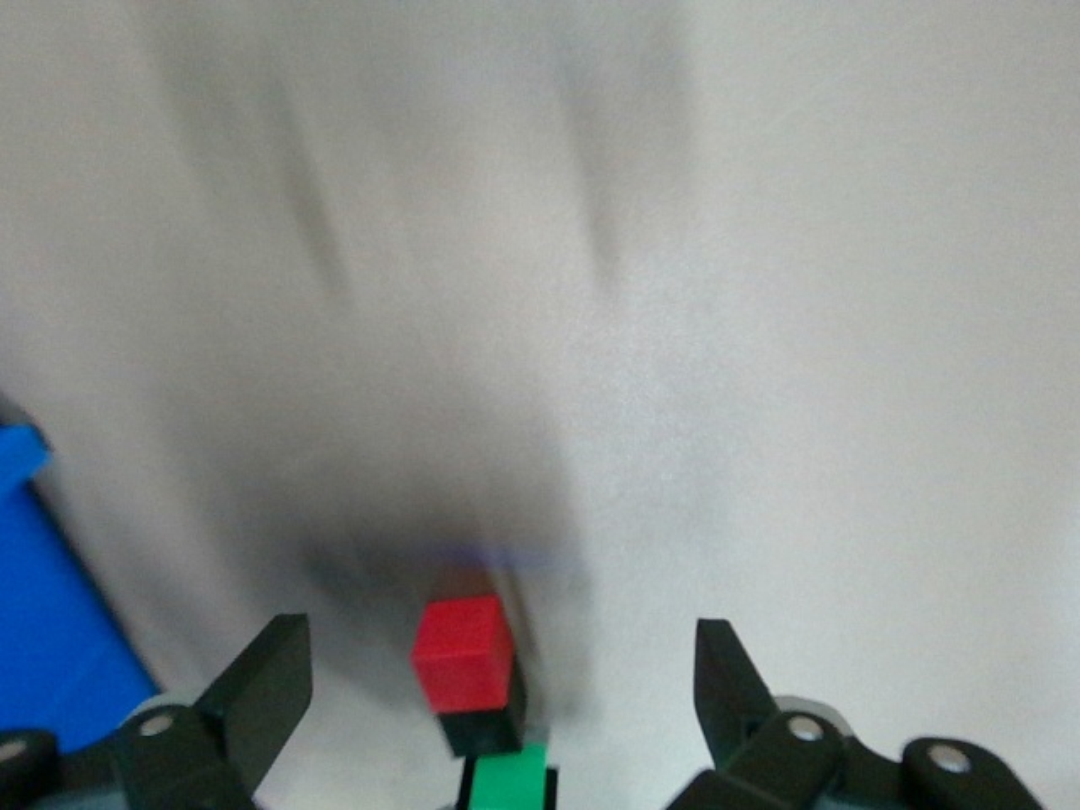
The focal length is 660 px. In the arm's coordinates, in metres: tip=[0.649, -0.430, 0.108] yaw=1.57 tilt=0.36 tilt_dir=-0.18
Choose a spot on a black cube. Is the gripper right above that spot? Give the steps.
Black cube: at (480, 728)
Spot straight below the gripper: (532, 471)
Error right in the picture ≈ -0.021 m
Error up in the picture ≈ -0.098 m
Picture right, in the arm's axes = (cos(yaw), sin(yaw)) = (cos(1.57), sin(1.57)) = (0.001, 1.000)
Picture up, in the arm's axes = (-sin(yaw), cos(yaw)) = (-1.000, 0.001)
Move = error right × picture right + error up × picture up = -0.021 × (0.001, 1.000) + (-0.098) × (-1.000, 0.001) = (0.098, -0.021) m
Target = tip + move = (0.649, -0.430) + (0.098, -0.021) = (0.747, -0.451) m
Distance to move = √(0.098² + (-0.021)²) = 0.100 m
Lined up (within 0.02 m)? 0.100 ≥ 0.02, so no
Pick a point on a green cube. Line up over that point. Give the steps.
Green cube: at (510, 785)
Spot straight below the gripper: (532, 471)
Error right in the picture ≈ -0.009 m
Error up in the picture ≈ -0.121 m
Picture right, in the arm's axes = (cos(yaw), sin(yaw)) = (cos(1.57), sin(1.57)) = (0.001, 1.000)
Picture up, in the arm's axes = (-sin(yaw), cos(yaw)) = (-1.000, 0.001)
Move = error right × picture right + error up × picture up = -0.009 × (0.001, 1.000) + (-0.121) × (-1.000, 0.001) = (0.121, -0.009) m
Target = tip + move = (0.649, -0.430) + (0.121, -0.009) = (0.770, -0.439) m
Distance to move = √(0.121² + (-0.009)²) = 0.121 m
Already lined up (within 0.02 m)? 0.121 ≥ 0.02, so no
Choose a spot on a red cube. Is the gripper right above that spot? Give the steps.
Red cube: at (461, 648)
Spot straight below the gripper: (532, 471)
Error right in the picture ≈ -0.026 m
Error up in the picture ≈ -0.058 m
Picture right, in the arm's axes = (cos(yaw), sin(yaw)) = (cos(1.57), sin(1.57)) = (0.001, 1.000)
Picture up, in the arm's axes = (-sin(yaw), cos(yaw)) = (-1.000, 0.001)
Move = error right × picture right + error up × picture up = -0.026 × (0.001, 1.000) + (-0.058) × (-1.000, 0.001) = (0.058, -0.026) m
Target = tip + move = (0.649, -0.430) + (0.058, -0.026) = (0.707, -0.456) m
Distance to move = √(0.058² + (-0.026)²) = 0.064 m
Lined up (within 0.02 m)? 0.064 ≥ 0.02, so no
